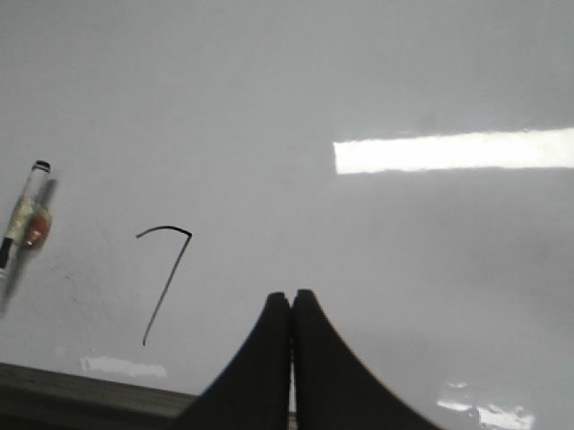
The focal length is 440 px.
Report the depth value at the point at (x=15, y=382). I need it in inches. ~14.7 inches
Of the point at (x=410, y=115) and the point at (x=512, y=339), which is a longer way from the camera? the point at (x=410, y=115)
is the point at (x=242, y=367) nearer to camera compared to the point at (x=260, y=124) yes
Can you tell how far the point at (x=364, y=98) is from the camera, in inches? ~15.2 inches
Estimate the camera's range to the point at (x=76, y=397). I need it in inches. ~13.8 inches
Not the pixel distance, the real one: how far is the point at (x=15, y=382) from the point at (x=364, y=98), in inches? ~15.1 inches
